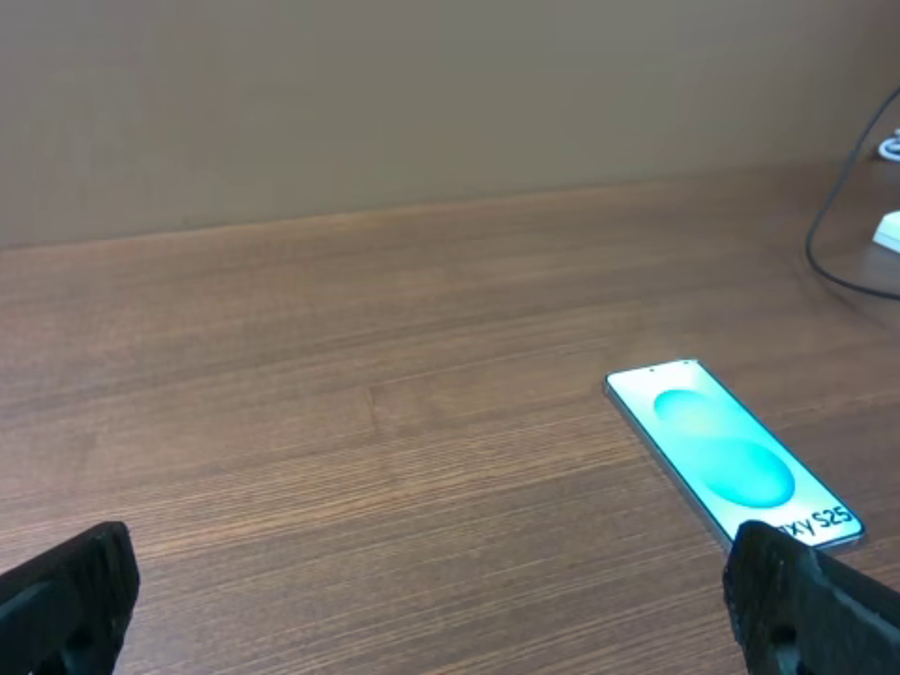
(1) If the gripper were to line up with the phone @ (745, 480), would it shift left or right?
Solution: right
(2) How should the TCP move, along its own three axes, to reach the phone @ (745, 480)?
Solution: right: 162 mm, down: 134 mm, forward: 181 mm
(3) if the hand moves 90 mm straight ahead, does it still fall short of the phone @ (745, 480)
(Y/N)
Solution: Y
